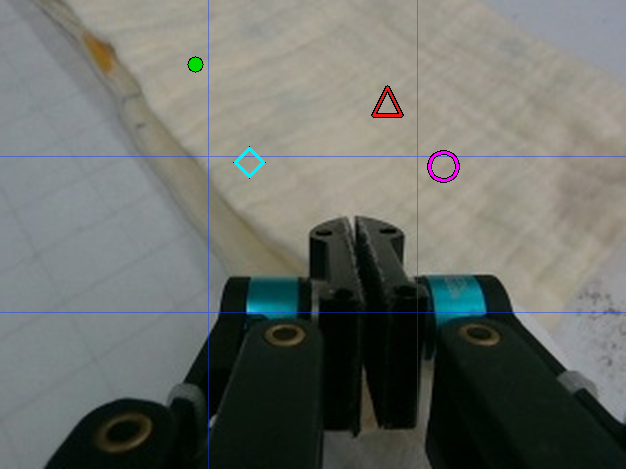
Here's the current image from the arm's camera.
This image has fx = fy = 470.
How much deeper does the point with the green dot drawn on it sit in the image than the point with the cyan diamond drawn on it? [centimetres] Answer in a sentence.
The depth of the point with the green dot drawn on it minus the depth of the point with the cyan diamond drawn on it comes out to 2.7 centimetres.
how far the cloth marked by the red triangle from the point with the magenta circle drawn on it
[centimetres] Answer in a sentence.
Going straight from the cloth marked by the red triangle to the point with the magenta circle drawn on it covers 3.7 centimetres.
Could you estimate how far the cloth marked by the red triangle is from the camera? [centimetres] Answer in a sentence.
The cloth marked by the red triangle has a depth from the camera of 18.1 centimetres.
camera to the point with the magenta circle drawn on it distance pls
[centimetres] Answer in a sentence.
The point with the magenta circle drawn on it appears at a camera distance of 16.3 centimetres.
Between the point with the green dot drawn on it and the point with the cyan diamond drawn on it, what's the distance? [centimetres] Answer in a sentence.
A straight line from the point with the green dot drawn on it to the point with the cyan diamond drawn on it would be 5.7 centimetres long.
